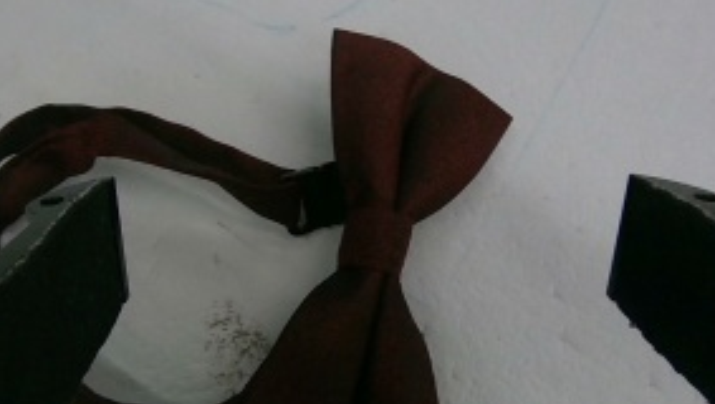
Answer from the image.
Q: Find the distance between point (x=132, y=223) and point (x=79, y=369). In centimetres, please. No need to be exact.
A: Somewhere around 9 centimetres.
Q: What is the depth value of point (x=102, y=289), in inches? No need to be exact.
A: That's 3 inches.
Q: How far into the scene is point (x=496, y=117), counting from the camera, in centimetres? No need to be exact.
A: 17 centimetres or so.
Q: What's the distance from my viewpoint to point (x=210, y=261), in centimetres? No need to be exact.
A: Around 16 centimetres.
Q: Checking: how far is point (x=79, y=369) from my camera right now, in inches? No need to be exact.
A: 3 inches from the camera.
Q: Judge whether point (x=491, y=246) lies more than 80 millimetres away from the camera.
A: yes
